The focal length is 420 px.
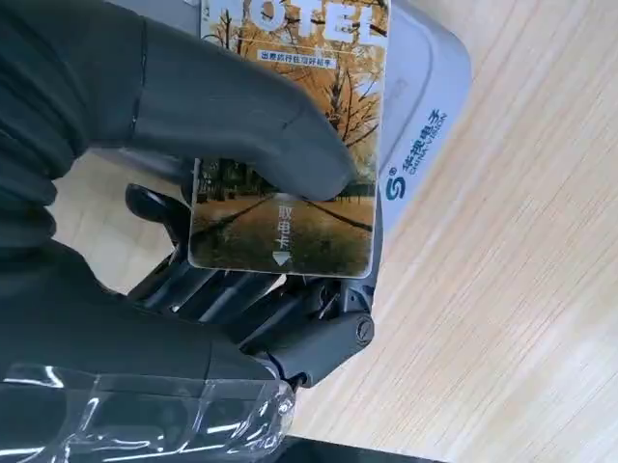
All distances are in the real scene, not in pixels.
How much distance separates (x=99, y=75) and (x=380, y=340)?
0.183m

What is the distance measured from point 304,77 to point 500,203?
4.75 inches

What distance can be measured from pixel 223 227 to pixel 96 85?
0.183 ft

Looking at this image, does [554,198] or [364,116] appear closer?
[364,116]

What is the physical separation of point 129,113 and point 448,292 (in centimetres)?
18.1

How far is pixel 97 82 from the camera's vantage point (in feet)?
0.247

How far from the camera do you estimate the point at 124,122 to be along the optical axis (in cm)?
7.6

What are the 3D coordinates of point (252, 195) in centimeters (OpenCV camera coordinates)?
(-1.6, -1.1, 12.5)

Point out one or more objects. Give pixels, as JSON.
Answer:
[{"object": "card", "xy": [327, 236]}]

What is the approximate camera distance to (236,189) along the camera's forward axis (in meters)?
0.126

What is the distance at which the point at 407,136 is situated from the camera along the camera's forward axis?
0.148m

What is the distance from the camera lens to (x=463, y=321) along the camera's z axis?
224 millimetres

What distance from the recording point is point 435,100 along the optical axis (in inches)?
5.65

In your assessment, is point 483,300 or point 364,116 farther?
point 483,300

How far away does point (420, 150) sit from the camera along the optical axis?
0.151 m

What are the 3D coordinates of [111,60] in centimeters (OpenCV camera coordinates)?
(-3.4, -3.0, 7.5)

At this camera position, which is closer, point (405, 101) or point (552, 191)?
point (405, 101)

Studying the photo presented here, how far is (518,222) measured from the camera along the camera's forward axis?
0.201 metres
